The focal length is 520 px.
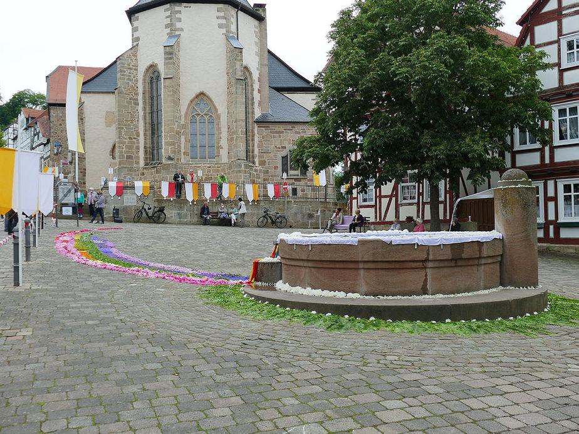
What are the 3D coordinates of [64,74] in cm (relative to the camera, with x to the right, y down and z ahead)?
(-2654, -1688, 6162)

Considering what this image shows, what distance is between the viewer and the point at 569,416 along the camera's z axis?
3.72 meters

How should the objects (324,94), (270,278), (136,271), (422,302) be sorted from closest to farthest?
(422,302), (270,278), (136,271), (324,94)

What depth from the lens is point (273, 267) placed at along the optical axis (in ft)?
29.5

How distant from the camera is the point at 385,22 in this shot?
1828 cm

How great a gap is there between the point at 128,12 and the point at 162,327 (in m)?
33.1

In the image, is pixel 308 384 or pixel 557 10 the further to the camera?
pixel 557 10

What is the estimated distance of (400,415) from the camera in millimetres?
3738

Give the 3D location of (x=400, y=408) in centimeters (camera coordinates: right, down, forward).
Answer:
(83, 142, 387)

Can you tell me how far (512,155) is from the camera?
845 inches

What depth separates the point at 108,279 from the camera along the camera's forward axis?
34.9 ft

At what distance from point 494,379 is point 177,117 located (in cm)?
3097

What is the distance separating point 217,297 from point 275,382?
4444mm

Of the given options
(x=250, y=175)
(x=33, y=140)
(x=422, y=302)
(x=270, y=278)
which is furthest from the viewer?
(x=33, y=140)

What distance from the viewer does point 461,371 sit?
4.78 metres

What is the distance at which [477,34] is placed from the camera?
18250 millimetres

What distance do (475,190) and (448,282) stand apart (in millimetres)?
16492

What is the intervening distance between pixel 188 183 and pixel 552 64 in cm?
1819

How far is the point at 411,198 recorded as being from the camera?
80.6 feet

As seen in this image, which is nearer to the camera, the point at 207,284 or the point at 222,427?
the point at 222,427

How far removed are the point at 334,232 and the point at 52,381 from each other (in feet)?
70.5

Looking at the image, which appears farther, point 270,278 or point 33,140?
point 33,140

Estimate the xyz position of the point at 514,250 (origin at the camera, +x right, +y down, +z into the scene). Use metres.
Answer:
(3.42, 0.51, 7.93)
